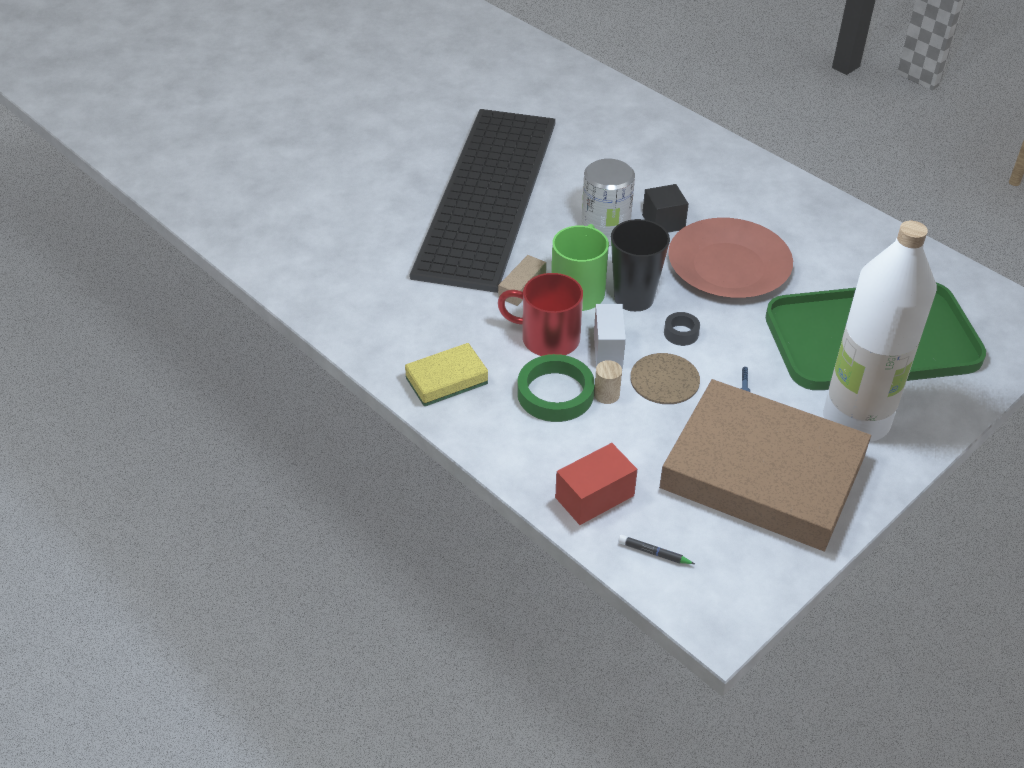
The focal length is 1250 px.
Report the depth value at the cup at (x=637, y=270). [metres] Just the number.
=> 1.70
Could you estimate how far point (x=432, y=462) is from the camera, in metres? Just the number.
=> 2.48
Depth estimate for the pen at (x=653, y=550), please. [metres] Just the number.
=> 1.46
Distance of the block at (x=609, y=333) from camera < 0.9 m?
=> no
